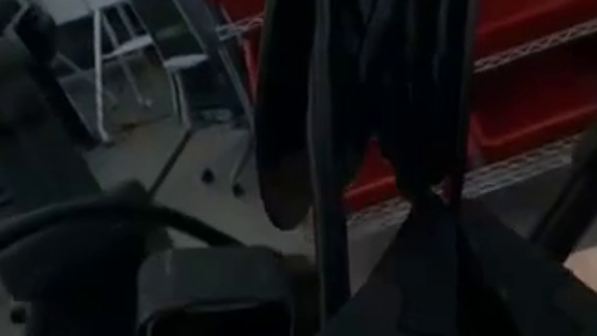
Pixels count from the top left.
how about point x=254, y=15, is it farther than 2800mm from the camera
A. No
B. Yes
A
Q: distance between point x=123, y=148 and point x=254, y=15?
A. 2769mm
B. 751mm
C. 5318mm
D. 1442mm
A
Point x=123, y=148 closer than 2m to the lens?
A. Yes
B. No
B
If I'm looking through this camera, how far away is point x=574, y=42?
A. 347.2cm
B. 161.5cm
B
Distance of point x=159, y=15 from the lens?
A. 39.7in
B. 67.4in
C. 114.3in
C
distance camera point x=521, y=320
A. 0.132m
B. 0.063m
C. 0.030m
B
